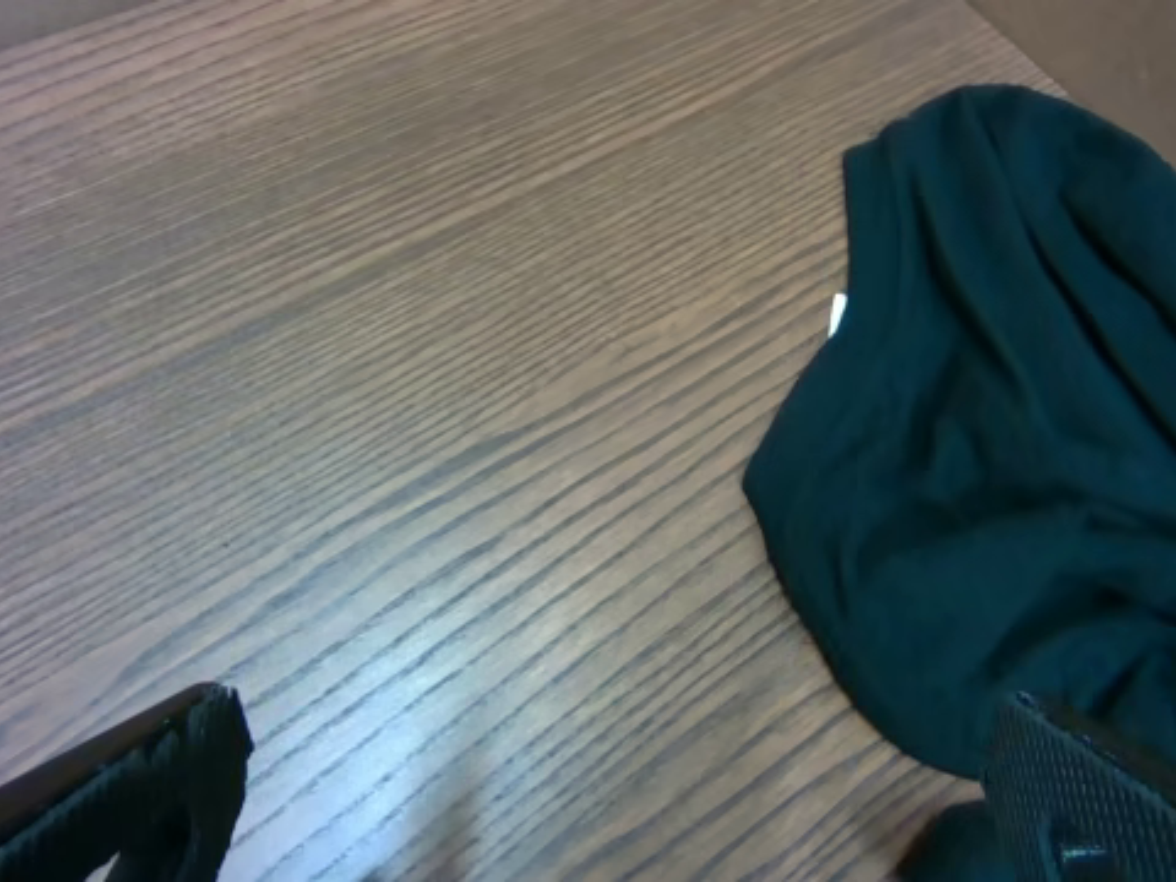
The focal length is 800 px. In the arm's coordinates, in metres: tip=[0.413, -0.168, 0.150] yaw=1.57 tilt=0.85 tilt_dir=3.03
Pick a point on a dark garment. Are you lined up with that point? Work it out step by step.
Dark garment: at (1076, 474)
Going straight down, the gripper lands at: (550, 761)
Error right in the image ≈ 0.177 m
Error up in the image ≈ 0.094 m
Image right, in the arm's axes = (cos(yaw), sin(yaw)) = (cos(1.57), sin(1.57)) = (0.001, 1.000)
Image up, in the arm's axes = (-sin(yaw), cos(yaw)) = (-1.000, 0.001)
Move = error right · image right + error up · image up = 0.177 · (0.001, 1.000) + 0.094 · (-1.000, 0.001) = (-0.094, 0.177) m
New position = tip + move = (0.413, -0.168) + (-0.094, 0.177) = (0.319, 0.009) m
Distance to move = √((-0.094)² + 0.177²) = 0.200 m
Lined up (within 0.02 m)? 0.200 ≥ 0.02, so no
